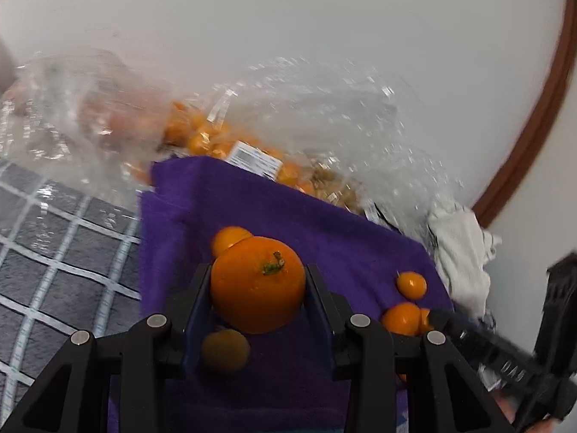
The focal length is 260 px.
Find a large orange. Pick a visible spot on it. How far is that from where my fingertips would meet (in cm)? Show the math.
Where the fingertips would meet: pixel (256, 272), depth ≈ 13.1 cm
Large orange: pixel (258, 276), depth ≈ 9.5 cm
Ahead = object depth - fingertip depth = 9.5 - 13.1 = -3.6 cm
Right of the fingertips ≈ 0.1 cm
Down from the fingertips ≈ -0.8 cm
Distance = sqrt(ahead^2 + right^2 + down^2) = sqrt((-3.6)^2 + 0.1^2 + (-0.8)^2) = 3.7 cm
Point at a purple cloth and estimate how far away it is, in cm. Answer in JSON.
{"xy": [284, 388], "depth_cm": 13.7}
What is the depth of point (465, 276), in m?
0.304
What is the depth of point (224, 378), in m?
0.128
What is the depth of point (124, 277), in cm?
15.0
